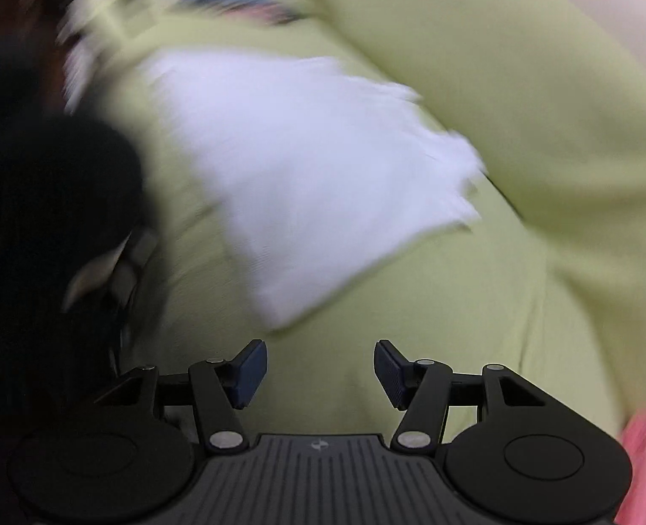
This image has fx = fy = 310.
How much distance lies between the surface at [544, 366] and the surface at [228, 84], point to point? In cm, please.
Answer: approximately 48.5 centimeters
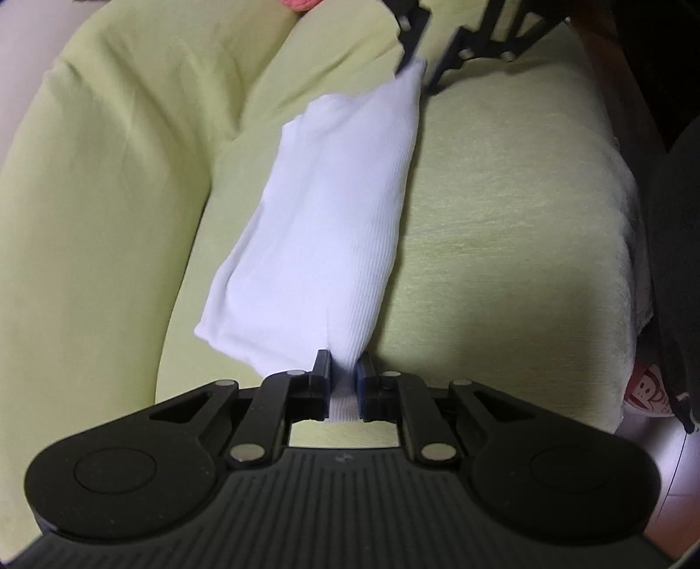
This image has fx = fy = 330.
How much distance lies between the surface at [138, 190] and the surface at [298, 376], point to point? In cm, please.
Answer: approximately 53.8 centimeters
